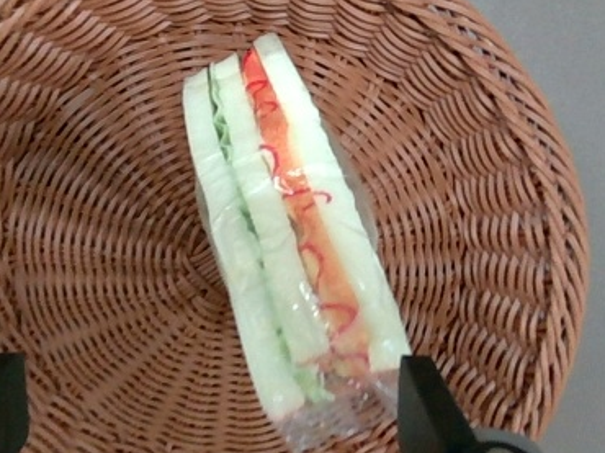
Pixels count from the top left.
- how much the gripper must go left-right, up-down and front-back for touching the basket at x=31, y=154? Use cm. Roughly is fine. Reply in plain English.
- 10cm to the left, 3cm up and 14cm forward, relative to the hand.
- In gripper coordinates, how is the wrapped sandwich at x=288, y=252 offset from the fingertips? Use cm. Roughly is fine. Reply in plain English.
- Estimate: 2cm to the right, 2cm up and 4cm forward.
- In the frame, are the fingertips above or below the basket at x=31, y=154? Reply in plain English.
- In the frame, the fingertips are below the basket at x=31, y=154.
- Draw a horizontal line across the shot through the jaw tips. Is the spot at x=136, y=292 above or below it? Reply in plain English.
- The spot at x=136, y=292 appears above the jaw tips in the shot.
